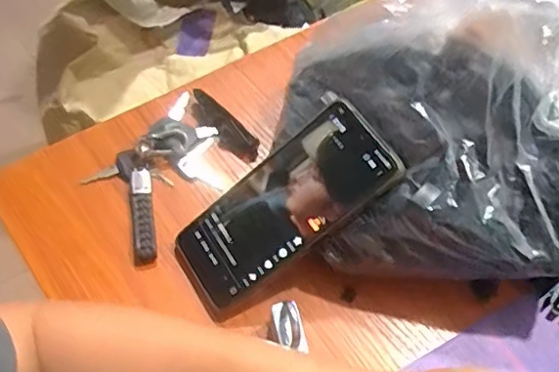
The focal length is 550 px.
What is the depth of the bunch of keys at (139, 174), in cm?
45.7
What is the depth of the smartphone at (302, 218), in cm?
40.2
